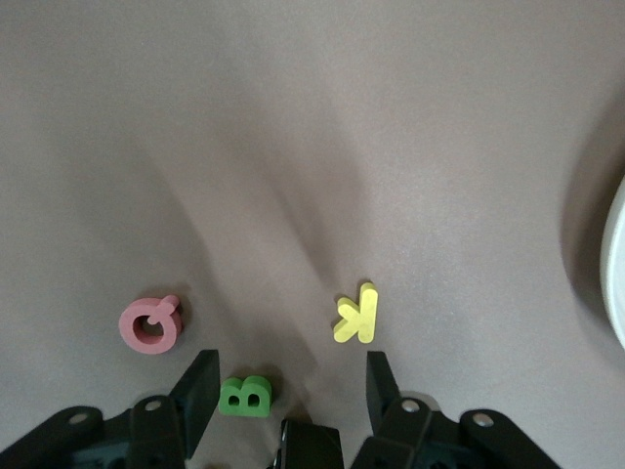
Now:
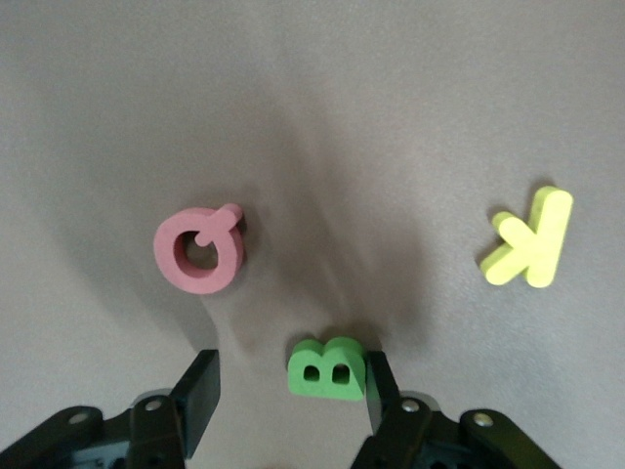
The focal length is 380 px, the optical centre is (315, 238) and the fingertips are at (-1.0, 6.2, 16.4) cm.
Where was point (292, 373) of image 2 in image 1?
[221, 401]
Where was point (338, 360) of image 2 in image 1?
[251, 391]
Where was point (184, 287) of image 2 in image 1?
[140, 350]
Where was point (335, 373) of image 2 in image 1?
[249, 400]
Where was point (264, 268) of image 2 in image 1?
[196, 334]
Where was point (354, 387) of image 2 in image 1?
[263, 408]
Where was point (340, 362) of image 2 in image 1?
[252, 393]
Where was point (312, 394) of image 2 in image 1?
[234, 414]
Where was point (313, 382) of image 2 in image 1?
[235, 406]
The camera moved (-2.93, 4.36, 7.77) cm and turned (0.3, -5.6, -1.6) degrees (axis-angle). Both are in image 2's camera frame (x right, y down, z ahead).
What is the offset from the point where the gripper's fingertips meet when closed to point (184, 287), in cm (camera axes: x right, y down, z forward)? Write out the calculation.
Match in image 1: (140, 350)
Lens distortion: small
Corrected for the turn = (140, 350) rotated by (-0.3, 5.6, 1.6) degrees = (180, 344)
Parallax in y = 344 - 287 = 57 px
Pixels from centre = 344 - 238 = 106 px
Depth = (focal length * move down - pixels from centre * move ahead) / parallax = (380 * 4.36 - 106 * 7.77) / 57 = (1656.8 - 823.62) / 57 = 833.18 / 57 = 14.6 cm
Right of the camera = (x - centre x) * depth / focal length = (184 - 315) * 14.6 / 380 = -5.0 cm
Down from the camera = (y - centre y) * depth / focal length = (287 - 238) * 14.6 / 380 = 1.9 cm
Offset = (right, down, depth) - fingertips = (-5.0, 1.9, 14.6) - (-1.0, 6.2, 16.4) = (-4.0, -4.3, -1.8) cm
If I closed now, would that point be between the fingertips? no
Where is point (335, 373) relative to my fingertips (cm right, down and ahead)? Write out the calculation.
Match in image 1: (249, 400)
Lens distortion: small
Corrected for the turn = (249, 400) rotated by (-0.3, 5.6, 1.6) degrees = (282, 399)
Parallax in x = 282 - 335 = -53 px
Pixels from centre = 282 - 315 = -33 px
Depth = (focal length * move right - pixels from centre * move ahead) / parallax = (380 * (-2.93) - (-33) * 7.77) / (-53) = (-1113.4 - (-256.41)) / (-53) = -856.99 / (-53) = 16.2 cm
Right of the camera = (x - centre x) * depth / focal length = (335 - 315) * 16.2 / 380 = 0.9 cm
Down from the camera = (y - centre y) * depth / focal length = (373 - 238) * 16.2 / 380 = 5.8 cm
Offset = (right, down, depth) - fingertips = (0.9, 5.8, 16.2) - (-1.0, 6.2, 16.4) = (1.9, -0.4, -0.2) cm
If I closed now, would that point be between the fingertips? yes
